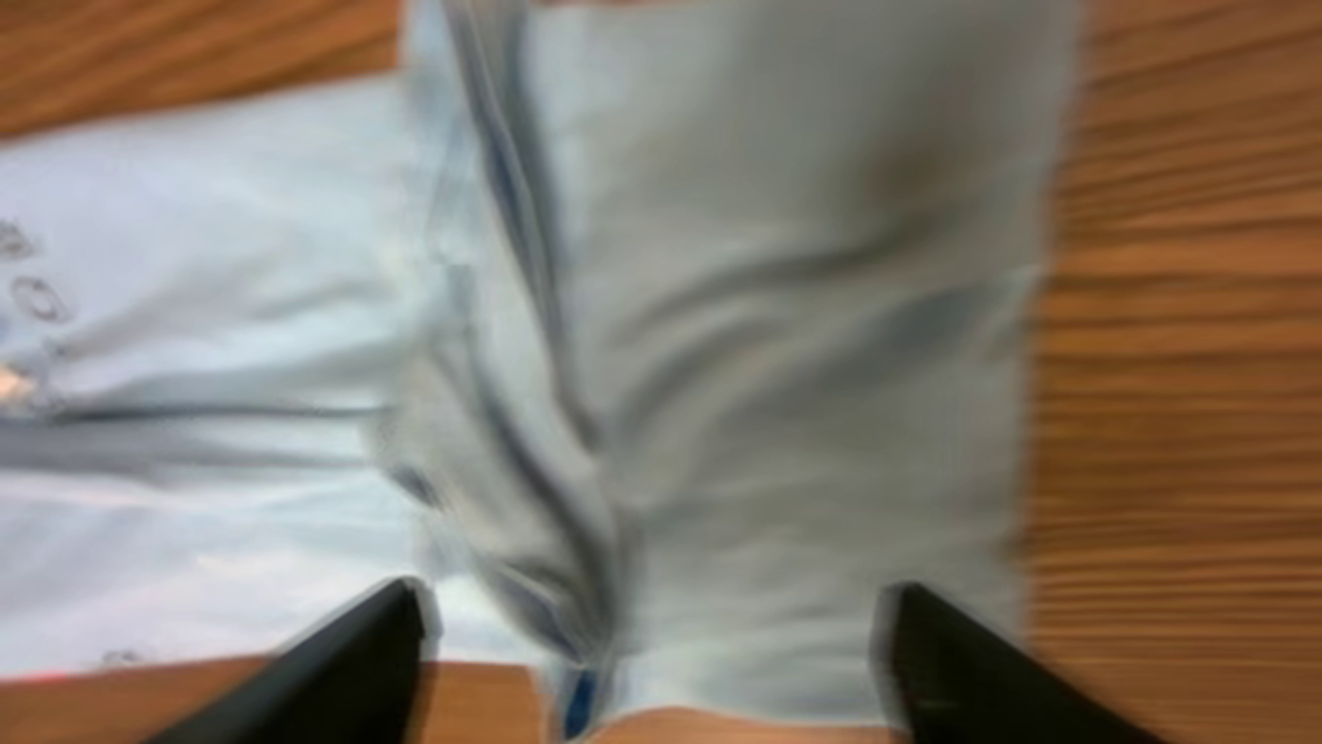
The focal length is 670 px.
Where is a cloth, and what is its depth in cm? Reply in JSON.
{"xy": [705, 430], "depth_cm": 17.3}
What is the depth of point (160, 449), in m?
0.20
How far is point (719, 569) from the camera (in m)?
0.19
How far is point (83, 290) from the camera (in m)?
0.20
